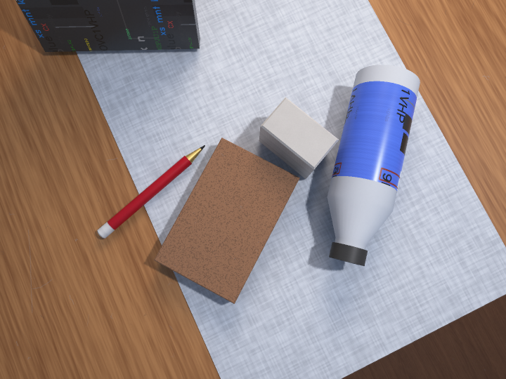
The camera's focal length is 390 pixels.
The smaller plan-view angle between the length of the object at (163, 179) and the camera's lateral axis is 42 deg.
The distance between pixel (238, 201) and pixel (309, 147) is 7.7 cm.
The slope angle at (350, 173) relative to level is 40 deg.
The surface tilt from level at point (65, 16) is 68 deg.
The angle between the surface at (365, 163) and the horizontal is 18 deg.
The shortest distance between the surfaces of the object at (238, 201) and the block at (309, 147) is 0.7 cm.
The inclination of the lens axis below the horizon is 82 deg.
